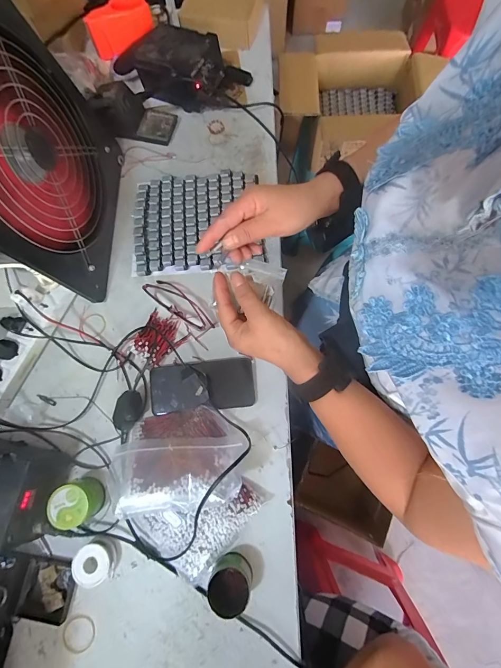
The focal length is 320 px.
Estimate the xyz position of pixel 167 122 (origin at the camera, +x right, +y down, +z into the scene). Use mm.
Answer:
(-174, -446, 683)

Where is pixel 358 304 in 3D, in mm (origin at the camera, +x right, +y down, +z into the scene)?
(82, -23, 245)

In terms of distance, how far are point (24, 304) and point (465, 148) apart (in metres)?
0.607

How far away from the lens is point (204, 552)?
1.448 feet

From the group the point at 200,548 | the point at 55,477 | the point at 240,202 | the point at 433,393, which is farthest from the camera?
the point at 55,477

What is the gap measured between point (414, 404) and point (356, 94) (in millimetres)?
1117

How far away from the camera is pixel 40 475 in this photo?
1.614ft

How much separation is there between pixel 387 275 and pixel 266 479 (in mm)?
387

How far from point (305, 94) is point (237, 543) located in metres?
1.131

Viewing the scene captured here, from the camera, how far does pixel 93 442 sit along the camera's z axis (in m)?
0.522

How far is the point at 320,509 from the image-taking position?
3.068 feet

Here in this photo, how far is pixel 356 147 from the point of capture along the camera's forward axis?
933mm

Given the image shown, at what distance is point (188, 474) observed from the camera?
1.378 feet

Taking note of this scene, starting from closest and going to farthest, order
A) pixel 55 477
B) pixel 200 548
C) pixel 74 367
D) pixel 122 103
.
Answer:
pixel 200 548 < pixel 55 477 < pixel 74 367 < pixel 122 103

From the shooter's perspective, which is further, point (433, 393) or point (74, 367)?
point (74, 367)

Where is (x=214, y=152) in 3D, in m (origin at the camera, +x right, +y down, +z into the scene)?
(-0.074, -0.375, 0.669)

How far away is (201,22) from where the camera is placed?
69.5 centimetres

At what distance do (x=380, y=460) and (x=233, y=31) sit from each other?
0.890m

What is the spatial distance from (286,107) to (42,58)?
0.684 m

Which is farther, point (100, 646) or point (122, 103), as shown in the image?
point (122, 103)

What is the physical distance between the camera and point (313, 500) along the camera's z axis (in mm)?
931

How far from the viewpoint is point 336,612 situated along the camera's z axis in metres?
0.609
